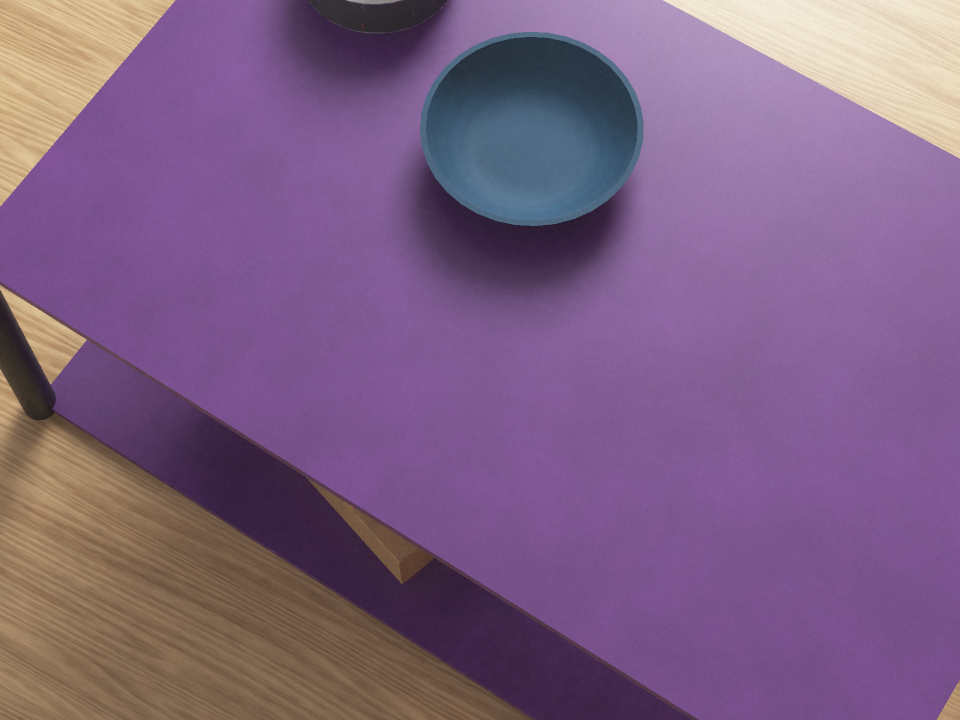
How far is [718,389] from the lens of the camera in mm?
955

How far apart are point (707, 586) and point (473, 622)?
8.51 inches

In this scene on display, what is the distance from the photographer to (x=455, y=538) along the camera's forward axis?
927 mm

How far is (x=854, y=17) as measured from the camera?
126.2cm

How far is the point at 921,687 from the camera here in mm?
896

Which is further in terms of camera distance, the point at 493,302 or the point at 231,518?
the point at 231,518

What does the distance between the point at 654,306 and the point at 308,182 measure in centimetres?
18.3

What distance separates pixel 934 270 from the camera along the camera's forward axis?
0.98 m

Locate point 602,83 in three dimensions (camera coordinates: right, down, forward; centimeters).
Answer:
(6.1, -13.8, 100.7)

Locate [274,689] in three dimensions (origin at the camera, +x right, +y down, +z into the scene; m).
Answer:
(-0.111, 0.178, 1.092)

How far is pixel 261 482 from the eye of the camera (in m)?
1.13

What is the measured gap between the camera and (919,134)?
122.7 centimetres

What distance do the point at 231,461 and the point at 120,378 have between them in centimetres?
8.4

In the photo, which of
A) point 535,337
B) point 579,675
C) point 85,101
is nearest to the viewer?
point 535,337

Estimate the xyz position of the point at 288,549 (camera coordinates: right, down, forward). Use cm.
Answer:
(-10.6, 10.5, 111.8)

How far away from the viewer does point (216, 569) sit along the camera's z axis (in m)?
1.12

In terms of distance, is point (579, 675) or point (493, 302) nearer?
point (493, 302)

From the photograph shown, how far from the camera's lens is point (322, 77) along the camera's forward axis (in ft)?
3.37

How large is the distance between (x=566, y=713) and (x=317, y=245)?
29.0cm

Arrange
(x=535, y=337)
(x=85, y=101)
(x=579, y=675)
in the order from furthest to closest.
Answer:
(x=85, y=101)
(x=579, y=675)
(x=535, y=337)

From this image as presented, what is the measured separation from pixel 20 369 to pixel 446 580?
259 millimetres

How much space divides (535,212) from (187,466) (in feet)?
0.92
